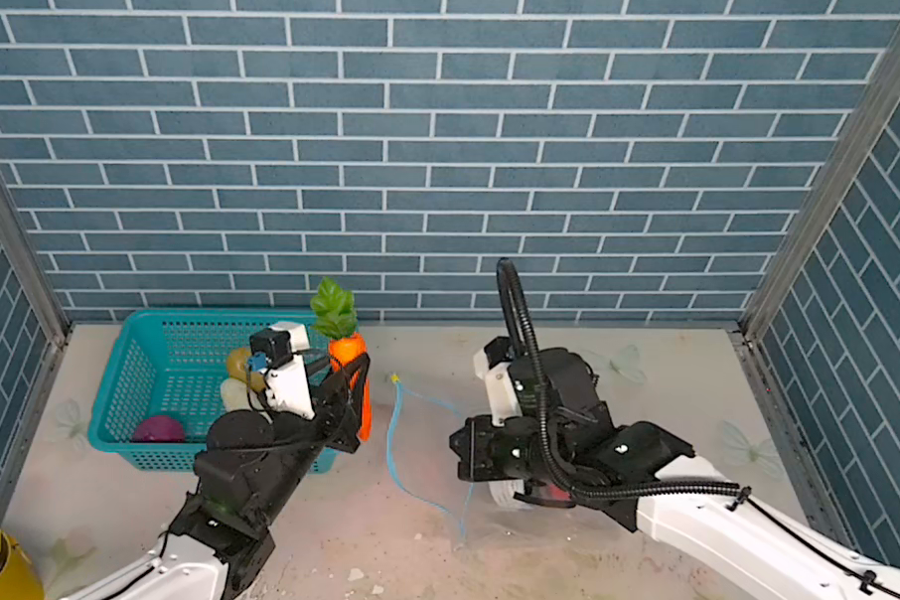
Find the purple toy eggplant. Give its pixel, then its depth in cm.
(159, 429), 102.4 cm
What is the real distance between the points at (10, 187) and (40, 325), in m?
0.252
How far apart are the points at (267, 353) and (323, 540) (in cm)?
39.2
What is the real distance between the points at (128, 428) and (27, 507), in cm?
17.1
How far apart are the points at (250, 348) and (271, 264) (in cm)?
53.5
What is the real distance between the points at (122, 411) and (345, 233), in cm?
42.3
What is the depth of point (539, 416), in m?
0.626
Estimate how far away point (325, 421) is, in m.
0.706
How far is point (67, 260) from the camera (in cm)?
116.5
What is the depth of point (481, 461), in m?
0.734
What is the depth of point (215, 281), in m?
1.200
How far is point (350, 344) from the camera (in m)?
0.755
